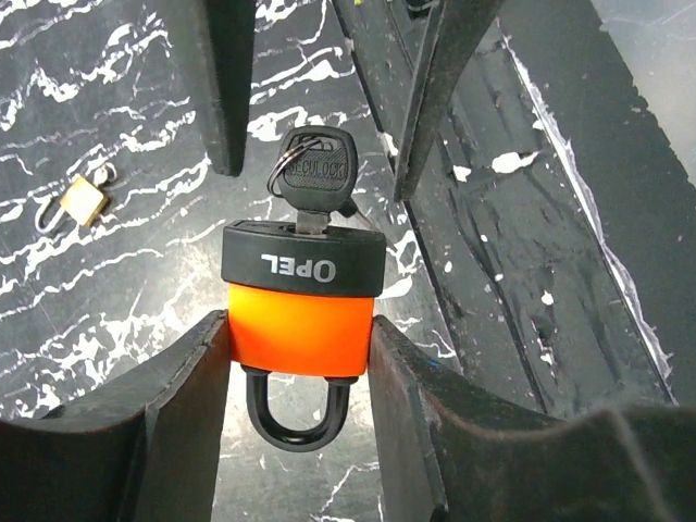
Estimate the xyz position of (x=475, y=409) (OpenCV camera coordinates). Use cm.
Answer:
(2.0, 2.3, 7.6)

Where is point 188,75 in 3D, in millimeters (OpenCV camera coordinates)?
(-37, -43, 106)

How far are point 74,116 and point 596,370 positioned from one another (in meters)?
0.462

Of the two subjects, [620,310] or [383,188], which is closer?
[620,310]

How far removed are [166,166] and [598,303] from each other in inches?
12.79

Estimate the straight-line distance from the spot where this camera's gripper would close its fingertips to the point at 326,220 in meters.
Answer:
0.036

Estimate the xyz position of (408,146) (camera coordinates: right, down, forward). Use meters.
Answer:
(0.014, -0.028, 0.116)

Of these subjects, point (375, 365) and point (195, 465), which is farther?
point (375, 365)

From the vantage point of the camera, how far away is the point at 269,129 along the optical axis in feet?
1.182

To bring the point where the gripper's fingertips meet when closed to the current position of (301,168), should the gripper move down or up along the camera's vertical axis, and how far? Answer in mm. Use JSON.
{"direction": "up", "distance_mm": 45}

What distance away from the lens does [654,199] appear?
0.287 meters

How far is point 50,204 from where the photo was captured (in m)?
0.400

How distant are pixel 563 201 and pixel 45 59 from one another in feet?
1.589

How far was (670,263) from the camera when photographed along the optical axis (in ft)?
0.913

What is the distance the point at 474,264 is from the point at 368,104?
0.138 meters

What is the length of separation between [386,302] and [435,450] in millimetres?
242

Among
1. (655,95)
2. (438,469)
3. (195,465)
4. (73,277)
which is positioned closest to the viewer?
(438,469)

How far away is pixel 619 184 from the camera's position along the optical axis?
0.293 m

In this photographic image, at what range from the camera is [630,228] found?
0.286 metres

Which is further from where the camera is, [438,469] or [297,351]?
[297,351]

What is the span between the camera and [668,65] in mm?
301

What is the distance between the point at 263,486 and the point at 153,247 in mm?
198

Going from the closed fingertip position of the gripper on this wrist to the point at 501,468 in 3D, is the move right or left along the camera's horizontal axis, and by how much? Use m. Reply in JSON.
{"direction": "right", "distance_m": 0.032}

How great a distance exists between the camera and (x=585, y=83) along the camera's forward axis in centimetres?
31.0

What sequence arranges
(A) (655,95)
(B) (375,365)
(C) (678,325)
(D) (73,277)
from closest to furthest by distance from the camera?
(B) (375,365), (C) (678,325), (A) (655,95), (D) (73,277)

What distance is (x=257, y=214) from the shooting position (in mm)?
348

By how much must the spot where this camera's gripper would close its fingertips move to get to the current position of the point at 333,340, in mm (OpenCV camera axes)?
(12, 3, -18)
